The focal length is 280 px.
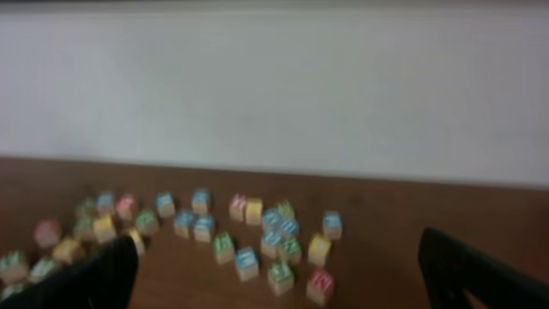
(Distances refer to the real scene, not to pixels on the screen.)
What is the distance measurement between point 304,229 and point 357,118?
0.256 metres

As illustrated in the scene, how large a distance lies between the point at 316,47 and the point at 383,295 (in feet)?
1.425

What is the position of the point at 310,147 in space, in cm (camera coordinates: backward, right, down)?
(-64.1, 9.0, -1.3)

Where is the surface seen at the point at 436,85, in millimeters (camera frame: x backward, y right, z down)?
(-529, 315, -130)

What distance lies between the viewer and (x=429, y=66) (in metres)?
0.512

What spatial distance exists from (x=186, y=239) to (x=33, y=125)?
1.779ft

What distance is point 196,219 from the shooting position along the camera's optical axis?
56.5 cm

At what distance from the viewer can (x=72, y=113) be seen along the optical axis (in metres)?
0.675

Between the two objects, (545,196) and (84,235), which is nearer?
(84,235)

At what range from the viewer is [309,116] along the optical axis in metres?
0.600

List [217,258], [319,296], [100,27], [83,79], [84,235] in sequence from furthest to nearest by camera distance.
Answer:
[83,79], [100,27], [84,235], [217,258], [319,296]

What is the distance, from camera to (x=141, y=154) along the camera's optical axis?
0.717 meters

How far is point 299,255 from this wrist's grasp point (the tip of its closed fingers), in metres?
0.399

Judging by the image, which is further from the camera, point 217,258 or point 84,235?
point 84,235

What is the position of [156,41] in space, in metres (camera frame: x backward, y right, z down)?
(-0.555, -0.231, -0.223)

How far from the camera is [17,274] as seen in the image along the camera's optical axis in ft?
1.487

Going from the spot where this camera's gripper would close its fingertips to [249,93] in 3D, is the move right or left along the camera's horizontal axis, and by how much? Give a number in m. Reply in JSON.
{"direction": "left", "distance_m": 0.047}

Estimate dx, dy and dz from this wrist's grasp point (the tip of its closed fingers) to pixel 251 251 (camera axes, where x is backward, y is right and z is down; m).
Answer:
(-0.363, -0.033, 0.128)

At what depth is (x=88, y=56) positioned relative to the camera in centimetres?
58.9

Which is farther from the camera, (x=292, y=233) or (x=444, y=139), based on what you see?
(x=444, y=139)

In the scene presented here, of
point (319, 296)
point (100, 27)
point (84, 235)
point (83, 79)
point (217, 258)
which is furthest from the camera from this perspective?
point (83, 79)

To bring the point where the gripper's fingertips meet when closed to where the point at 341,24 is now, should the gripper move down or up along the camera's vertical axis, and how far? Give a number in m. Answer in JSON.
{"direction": "up", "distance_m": 0.265}

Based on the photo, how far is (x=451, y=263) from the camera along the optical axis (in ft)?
0.245

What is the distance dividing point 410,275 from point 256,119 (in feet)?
1.354

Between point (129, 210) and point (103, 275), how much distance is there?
0.545 m

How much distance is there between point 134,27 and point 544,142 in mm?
859

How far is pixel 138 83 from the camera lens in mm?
610
